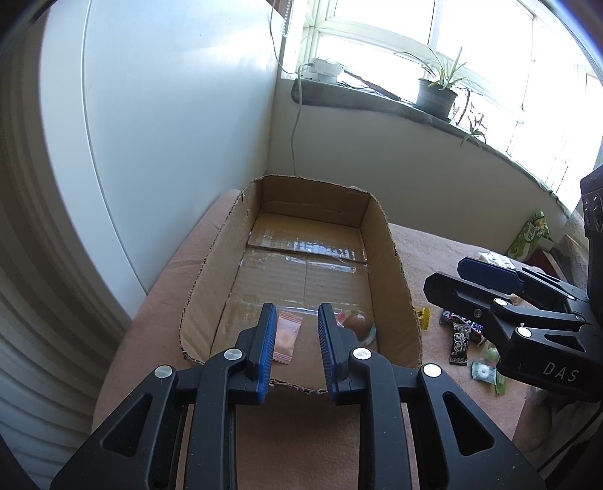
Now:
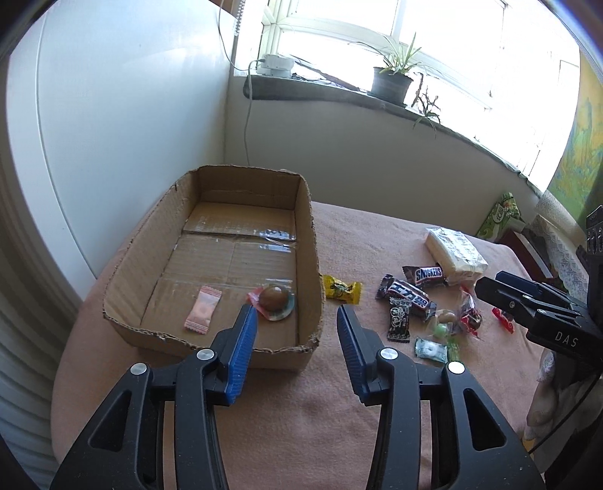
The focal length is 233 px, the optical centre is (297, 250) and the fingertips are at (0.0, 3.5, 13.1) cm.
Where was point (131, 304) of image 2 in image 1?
[204, 334]
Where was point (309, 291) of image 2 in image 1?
[397, 322]
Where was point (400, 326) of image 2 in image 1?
[461, 350]
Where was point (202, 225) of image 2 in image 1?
[268, 240]
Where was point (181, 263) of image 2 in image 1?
[250, 282]
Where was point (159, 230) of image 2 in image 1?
[228, 246]
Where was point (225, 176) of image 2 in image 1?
[291, 188]
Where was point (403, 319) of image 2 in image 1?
[464, 344]
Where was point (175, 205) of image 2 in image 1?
[241, 217]
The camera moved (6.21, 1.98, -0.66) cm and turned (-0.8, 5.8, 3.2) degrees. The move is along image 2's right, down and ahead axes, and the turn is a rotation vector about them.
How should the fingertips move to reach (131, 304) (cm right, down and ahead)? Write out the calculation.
In image 1: (204, 334)
Lens distortion: too large to triangulate
Depth by eye ≈ 16.7 cm
Right of the camera ≈ -15.0 cm
Down from the camera ≈ 4.9 cm
From the fingertips = (right, down, depth) − fingertips = (-15.0, 4.9, 16.7) − (0.0, 3.5, 13.1) = (-15.0, 1.4, 3.6) cm
Would the fingertips close on that exact spot? no
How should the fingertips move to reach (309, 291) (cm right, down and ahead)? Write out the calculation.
In image 1: (397, 322)
Lens distortion: too large to triangulate
Depth by eye ≈ 20.4 cm
Right of the camera = (x − centre x) × depth ÷ focal length = (309 − 297) × 20.4 ÷ 233 = 1.1 cm
Down from the camera = (y − centre y) × depth ÷ focal length = (291 − 250) × 20.4 ÷ 233 = 3.6 cm
From the fingertips = (right, down, depth) − fingertips = (1.1, 3.6, 20.4) − (0.0, 3.5, 13.1) = (1.1, 0.1, 7.3) cm
Would the fingertips close on that exact spot? no
